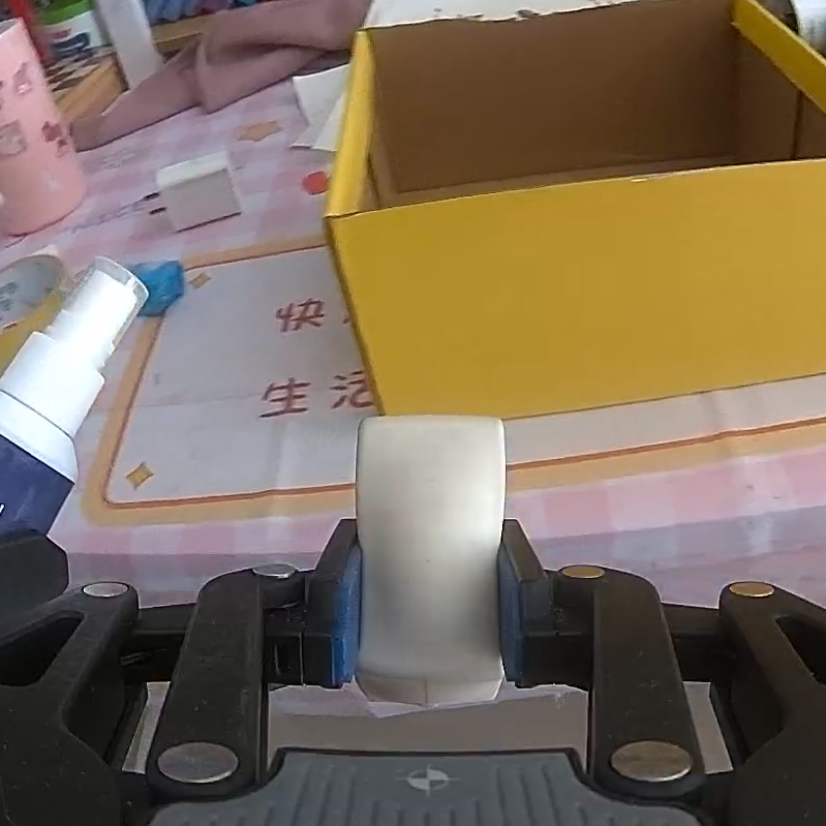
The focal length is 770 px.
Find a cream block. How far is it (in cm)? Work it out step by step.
Location: (431, 546)
Edges: (431, 416), (431, 706)
Size in pixels = 706 − 416 = 290 px
Real size ≈ 5.3 cm
Depth = focal length × real size ÷ size in pixels = 770 × 5.3 ÷ 290 = 14.1 cm
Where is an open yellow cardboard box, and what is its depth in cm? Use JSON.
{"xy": [615, 276], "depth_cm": 29.1}
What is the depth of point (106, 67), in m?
0.754
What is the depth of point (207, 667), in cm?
7.4
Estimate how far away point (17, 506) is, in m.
0.145
